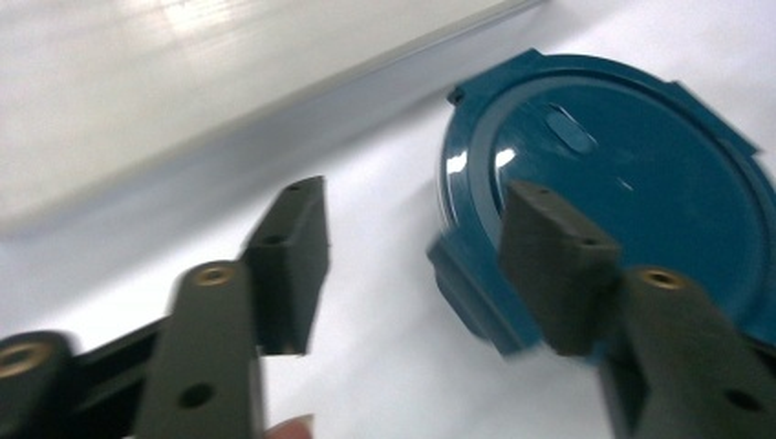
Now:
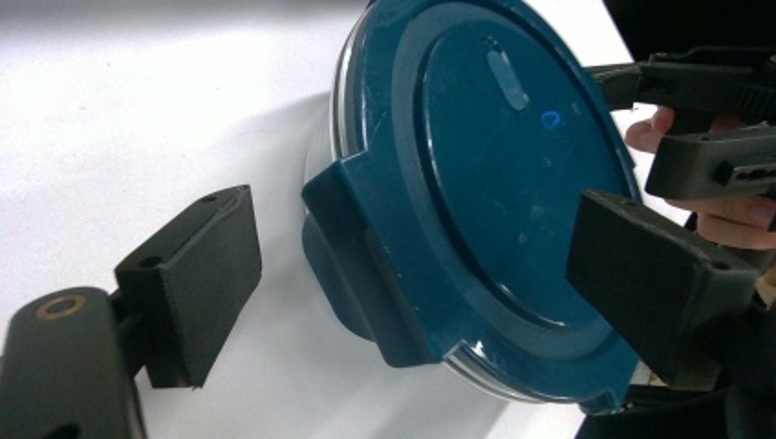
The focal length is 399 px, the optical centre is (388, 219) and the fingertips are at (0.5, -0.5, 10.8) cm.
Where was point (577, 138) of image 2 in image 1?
[664, 154]
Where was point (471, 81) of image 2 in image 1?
[534, 146]
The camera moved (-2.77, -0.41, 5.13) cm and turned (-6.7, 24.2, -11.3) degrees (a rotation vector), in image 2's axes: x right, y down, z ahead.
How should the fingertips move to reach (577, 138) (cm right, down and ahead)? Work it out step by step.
Match in image 1: (664, 154)
Lens distortion: small
Corrected for the turn = (664, 154) rotated by (6.7, -24.2, 11.3) degrees = (475, 152)
Shift in x = 475 - 577 = -102 px
Pixels from centre = 475 - 388 = 87 px
Depth = (focal length * move right - pixels from centre * move ahead) / shift = (399 * (-2.77) - 87 * 5.13) / (-102) = (-1105.23 - 446.31) / (-102) = -1551.54 / (-102) = 15.2 cm
Right of the camera = (x - centre x) * depth / focal length = (577 - 388) * 15.2 / 399 = 7.2 cm
Down from the camera = (y - centre y) * depth / focal length = (138 - 219) * 15.2 / 399 = -3.1 cm
Offset = (right, down, depth) - fingertips = (7.2, -3.1, 15.2) - (0.5, -0.5, 10.8) = (6.7, -2.6, 4.4) cm
Would closing now pinch that exact spot? no
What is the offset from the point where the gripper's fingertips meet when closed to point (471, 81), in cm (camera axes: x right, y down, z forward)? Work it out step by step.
Match in image 1: (534, 146)
Lens distortion: small
Corrected for the turn = (534, 146) rotated by (6.7, -24.2, 11.3) degrees = (377, 116)
Shift in x = 377 - 471 = -94 px
Pixels from centre = 377 - 388 = -11 px
Depth = (focal length * move right - pixels from centre * move ahead) / shift = (399 * (-2.77) - (-11) * 5.13) / (-94) = (-1105.23 - (-56.43)) / (-94) = -1048.8 / (-94) = 11.2 cm
Right of the camera = (x - centre x) * depth / focal length = (471 - 388) * 11.2 / 399 = 2.3 cm
Down from the camera = (y - centre y) * depth / focal length = (81 - 219) * 11.2 / 399 = -3.9 cm
Offset = (right, down, depth) - fingertips = (2.3, -3.9, 11.2) - (0.5, -0.5, 10.8) = (1.8, -3.4, 0.4) cm
Would closing now pinch that exact spot? no
